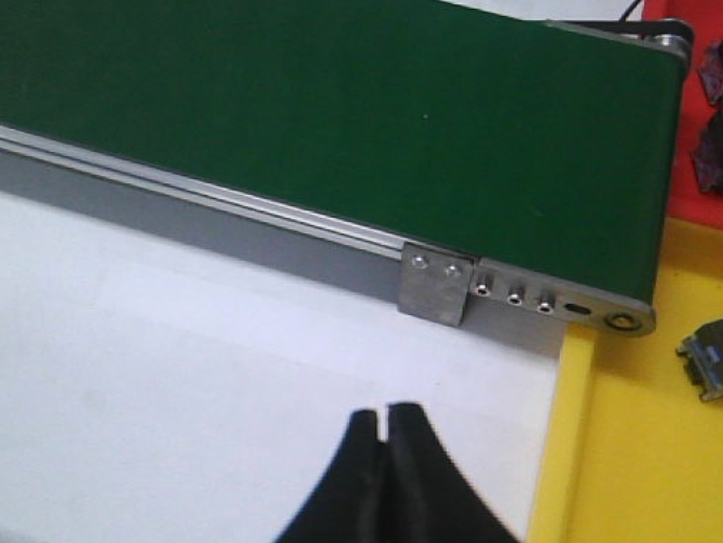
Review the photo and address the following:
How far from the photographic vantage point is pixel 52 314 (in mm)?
373

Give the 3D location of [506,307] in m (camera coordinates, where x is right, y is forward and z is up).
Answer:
(0.077, 0.375, -0.019)

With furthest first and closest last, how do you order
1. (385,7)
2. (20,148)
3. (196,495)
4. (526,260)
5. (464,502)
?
(385,7) → (20,148) → (196,495) → (526,260) → (464,502)

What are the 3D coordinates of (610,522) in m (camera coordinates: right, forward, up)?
(0.114, 0.322, -0.114)

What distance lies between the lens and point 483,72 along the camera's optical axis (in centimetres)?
36.1

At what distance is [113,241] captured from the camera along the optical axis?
395 mm

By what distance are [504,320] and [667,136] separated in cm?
12.1

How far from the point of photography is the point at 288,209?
32.4 cm

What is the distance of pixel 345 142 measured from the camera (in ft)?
1.114

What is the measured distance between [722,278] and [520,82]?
154 millimetres

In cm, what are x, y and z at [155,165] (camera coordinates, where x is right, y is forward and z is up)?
(-9.6, 33.3, 4.9)

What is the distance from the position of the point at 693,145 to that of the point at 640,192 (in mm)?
129

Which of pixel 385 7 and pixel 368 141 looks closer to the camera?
pixel 368 141

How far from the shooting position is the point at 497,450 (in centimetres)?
33.8

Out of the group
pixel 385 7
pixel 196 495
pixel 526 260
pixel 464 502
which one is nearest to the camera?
pixel 464 502

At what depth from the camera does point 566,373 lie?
0.328 metres

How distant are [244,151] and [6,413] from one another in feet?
0.561

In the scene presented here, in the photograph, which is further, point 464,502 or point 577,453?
point 577,453

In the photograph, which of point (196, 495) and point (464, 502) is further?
point (196, 495)

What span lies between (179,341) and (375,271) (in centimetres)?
10.9

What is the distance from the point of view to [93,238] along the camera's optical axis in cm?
39.6

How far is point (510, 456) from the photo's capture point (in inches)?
13.26
